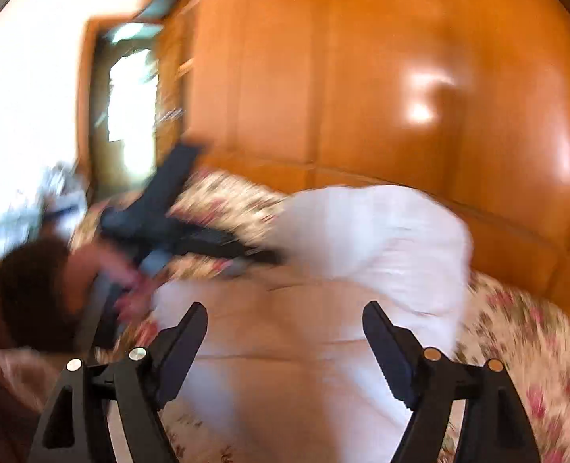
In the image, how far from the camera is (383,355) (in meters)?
0.09

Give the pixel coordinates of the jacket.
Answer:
(324,314)

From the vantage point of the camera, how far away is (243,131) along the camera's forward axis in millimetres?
869

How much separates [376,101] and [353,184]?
0.24 metres

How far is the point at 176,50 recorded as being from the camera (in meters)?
1.48

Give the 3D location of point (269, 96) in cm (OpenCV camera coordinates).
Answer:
(-5.3, -46.2, 74.5)

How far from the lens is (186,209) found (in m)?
0.76

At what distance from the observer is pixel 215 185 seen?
901 mm

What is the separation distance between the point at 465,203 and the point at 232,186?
0.76 meters

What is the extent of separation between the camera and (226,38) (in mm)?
767

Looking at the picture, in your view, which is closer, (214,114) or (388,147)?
(388,147)

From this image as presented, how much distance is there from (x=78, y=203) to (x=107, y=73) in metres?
1.80

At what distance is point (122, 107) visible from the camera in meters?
2.32

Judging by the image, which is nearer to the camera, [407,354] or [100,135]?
[407,354]

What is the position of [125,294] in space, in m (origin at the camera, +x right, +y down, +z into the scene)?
(-0.144, 0.055, 0.182)

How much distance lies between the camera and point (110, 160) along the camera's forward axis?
8.702 feet

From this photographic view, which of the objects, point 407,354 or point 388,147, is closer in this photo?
point 407,354

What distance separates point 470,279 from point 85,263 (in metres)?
0.64
